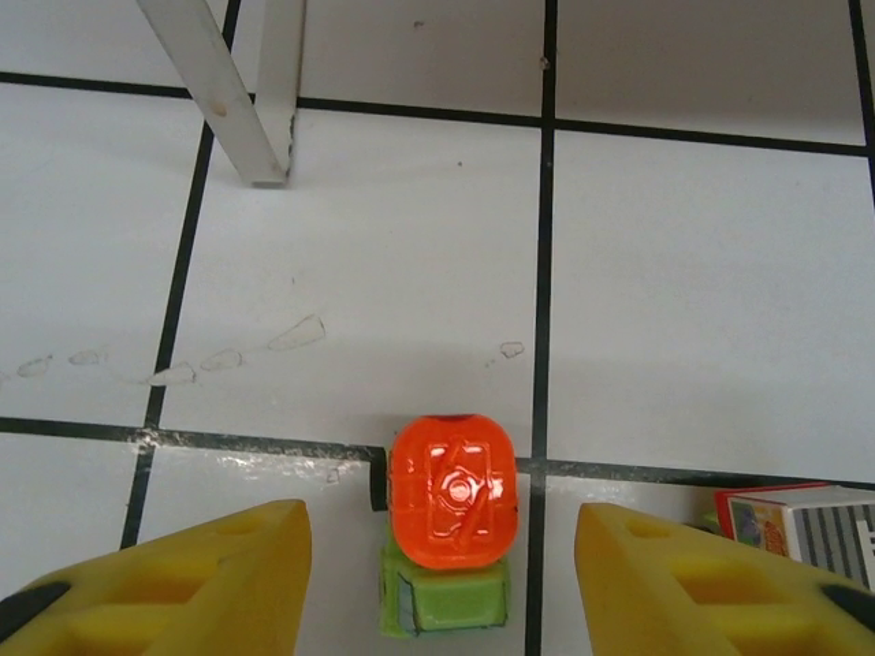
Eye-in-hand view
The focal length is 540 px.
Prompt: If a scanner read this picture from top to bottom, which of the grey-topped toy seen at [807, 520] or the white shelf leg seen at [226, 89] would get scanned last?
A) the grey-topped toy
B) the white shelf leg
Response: A

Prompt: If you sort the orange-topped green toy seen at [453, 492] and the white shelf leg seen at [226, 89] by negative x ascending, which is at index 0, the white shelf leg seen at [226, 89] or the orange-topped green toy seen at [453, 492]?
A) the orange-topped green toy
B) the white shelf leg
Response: A

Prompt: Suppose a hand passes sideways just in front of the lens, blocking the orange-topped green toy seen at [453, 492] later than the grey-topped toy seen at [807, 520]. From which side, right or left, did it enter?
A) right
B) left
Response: A

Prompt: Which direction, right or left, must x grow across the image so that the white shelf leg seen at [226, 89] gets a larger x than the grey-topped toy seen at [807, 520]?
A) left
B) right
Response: A

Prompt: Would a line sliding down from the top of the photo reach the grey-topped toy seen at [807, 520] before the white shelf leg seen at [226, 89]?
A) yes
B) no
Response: B

